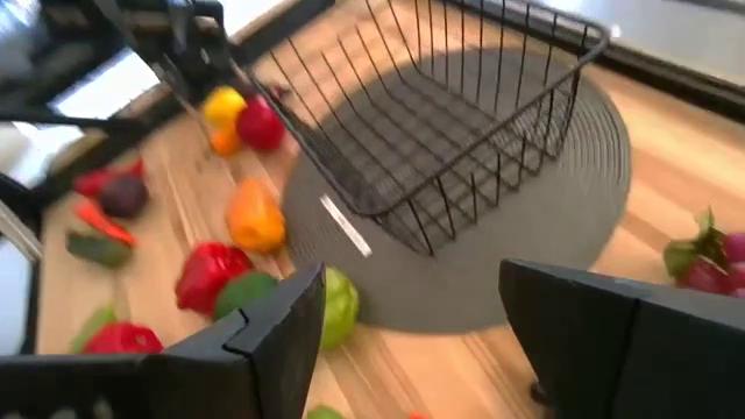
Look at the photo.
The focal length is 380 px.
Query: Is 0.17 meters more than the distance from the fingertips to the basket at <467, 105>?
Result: no
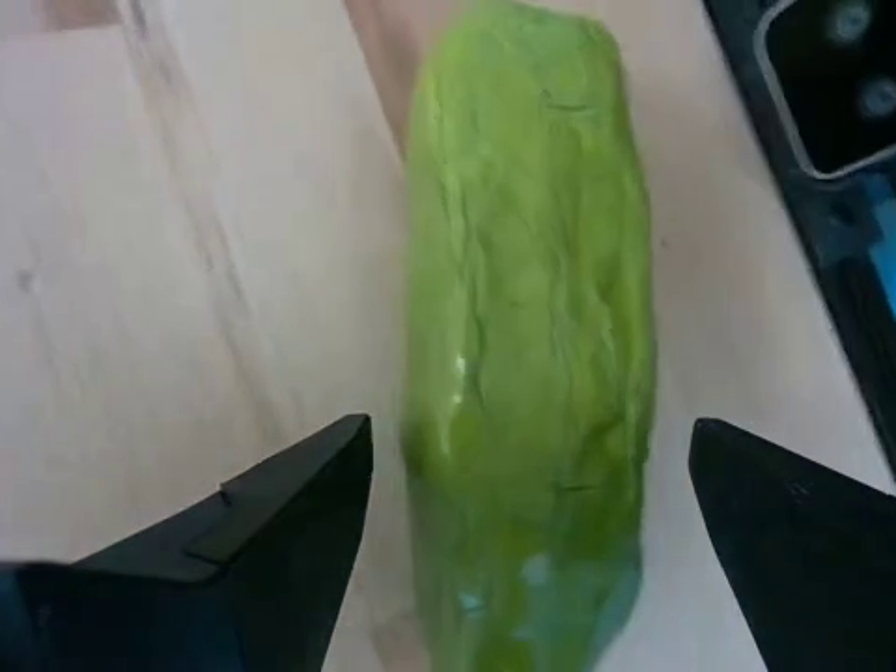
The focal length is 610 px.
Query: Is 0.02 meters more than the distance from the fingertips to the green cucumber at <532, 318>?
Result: no
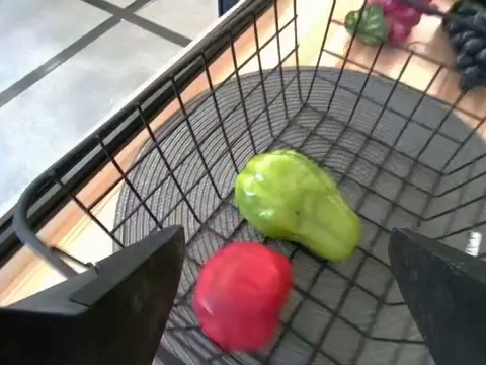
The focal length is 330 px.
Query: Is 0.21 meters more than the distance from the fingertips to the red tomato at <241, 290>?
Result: yes
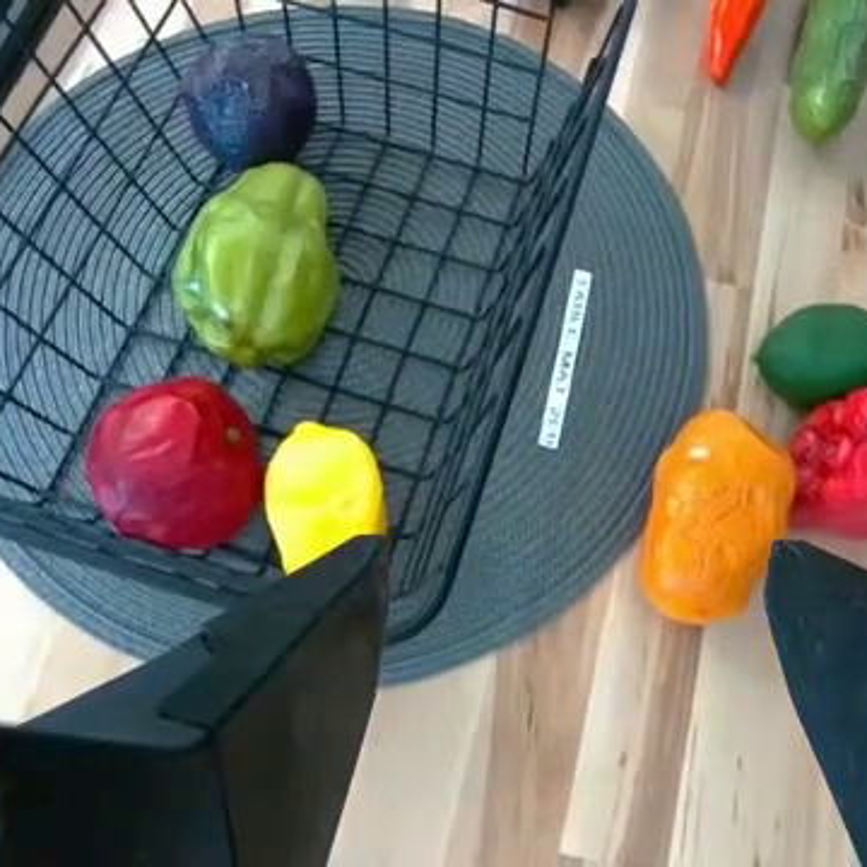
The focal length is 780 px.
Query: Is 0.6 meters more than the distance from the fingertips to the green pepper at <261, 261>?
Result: yes
